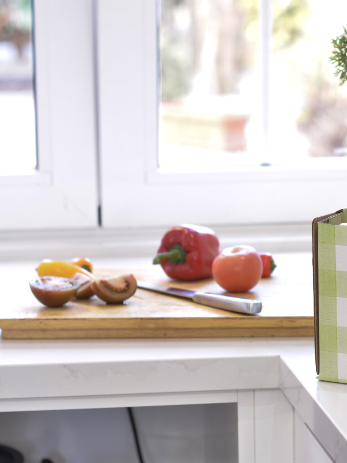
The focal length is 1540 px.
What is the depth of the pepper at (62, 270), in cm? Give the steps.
Edges: (36, 271), (93, 274)
Physical span: about 7.9 cm
Span in pixels = sqrt((93 - 36)^2 + (274 - 271)^2) = 57 px
Distance from the camera = focal length * physical span / span in pixels = 1540 * 7.9 / 57 = 213.4 cm
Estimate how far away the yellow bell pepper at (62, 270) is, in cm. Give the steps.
Edges: (36, 271), (93, 274)
Physical span: about 8.0 cm
Span in pixels = sqrt((93 - 36)^2 + (274 - 271)^2) = 57 px
Distance from the camera = focal length * physical span / span in pixels = 1540 * 8.0 / 57 = 216.1 cm
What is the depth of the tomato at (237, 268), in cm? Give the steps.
Edges: (211, 268), (262, 268)
Physical span: about 6.9 cm
Span in pixels = 262 - 211 = 51 px
Distance from the camera = focal length * physical span / span in pixels = 1540 * 6.9 / 51 = 208.4 cm
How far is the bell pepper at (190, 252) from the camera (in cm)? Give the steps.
Edges: (157, 252), (219, 252)
Physical span: about 8.7 cm
Span in pixels = 219 - 157 = 62 px
Distance from the camera = focal length * physical span / span in pixels = 1540 * 8.7 / 62 = 216.1 cm
